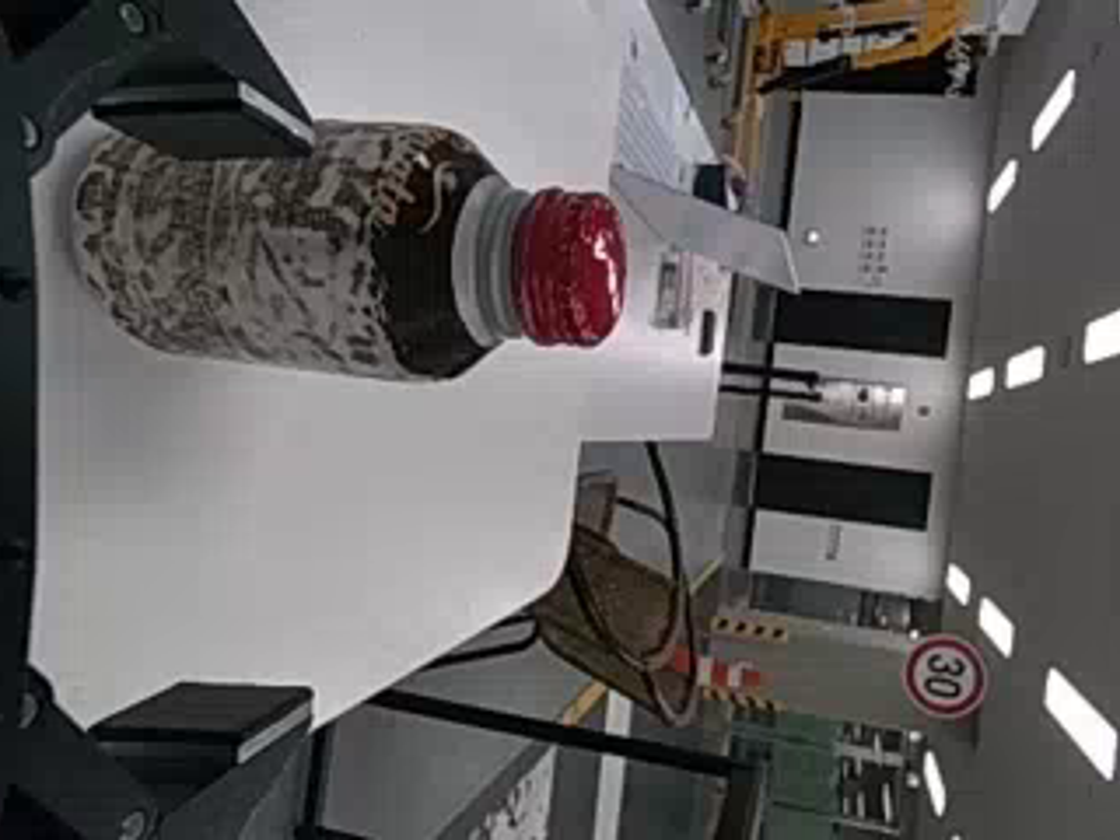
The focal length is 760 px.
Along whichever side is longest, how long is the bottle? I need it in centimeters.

~13.3 centimetres

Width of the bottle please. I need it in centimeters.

~5.9 centimetres

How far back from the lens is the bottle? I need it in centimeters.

~16.8 centimetres

